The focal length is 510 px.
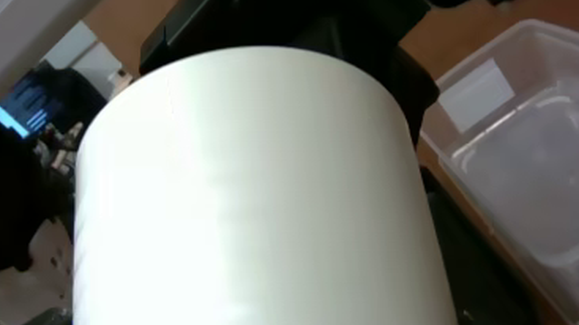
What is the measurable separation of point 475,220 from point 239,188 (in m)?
0.551

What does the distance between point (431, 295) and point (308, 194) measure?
2.5 centimetres

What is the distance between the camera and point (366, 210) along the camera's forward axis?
8.1 centimetres

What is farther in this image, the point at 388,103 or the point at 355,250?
the point at 388,103

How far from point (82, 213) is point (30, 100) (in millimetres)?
2577

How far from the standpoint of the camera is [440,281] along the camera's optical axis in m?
0.086

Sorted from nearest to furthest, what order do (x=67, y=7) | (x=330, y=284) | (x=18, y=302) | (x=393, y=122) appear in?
(x=330, y=284) → (x=393, y=122) → (x=67, y=7) → (x=18, y=302)

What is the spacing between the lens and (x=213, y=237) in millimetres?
73

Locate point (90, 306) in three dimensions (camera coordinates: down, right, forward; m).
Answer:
(0.022, -0.031, 0.078)

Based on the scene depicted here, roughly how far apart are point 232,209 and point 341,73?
0.035 meters

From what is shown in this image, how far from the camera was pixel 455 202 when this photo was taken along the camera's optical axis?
0.615m

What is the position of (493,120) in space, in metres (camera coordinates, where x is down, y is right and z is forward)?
(-0.053, 0.256, 0.659)

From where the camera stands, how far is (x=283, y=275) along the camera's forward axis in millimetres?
71

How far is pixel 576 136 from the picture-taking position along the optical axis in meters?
0.574

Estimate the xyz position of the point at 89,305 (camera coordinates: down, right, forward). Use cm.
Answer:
(2.2, -3.1, 7.9)

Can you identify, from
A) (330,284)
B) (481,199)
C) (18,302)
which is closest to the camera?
(330,284)

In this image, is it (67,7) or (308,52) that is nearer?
(308,52)

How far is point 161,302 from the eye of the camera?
71 millimetres

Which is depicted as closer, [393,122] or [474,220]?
[393,122]

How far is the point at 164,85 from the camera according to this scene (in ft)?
0.290

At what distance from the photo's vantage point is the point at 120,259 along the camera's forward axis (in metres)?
0.076

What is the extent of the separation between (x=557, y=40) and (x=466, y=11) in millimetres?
339
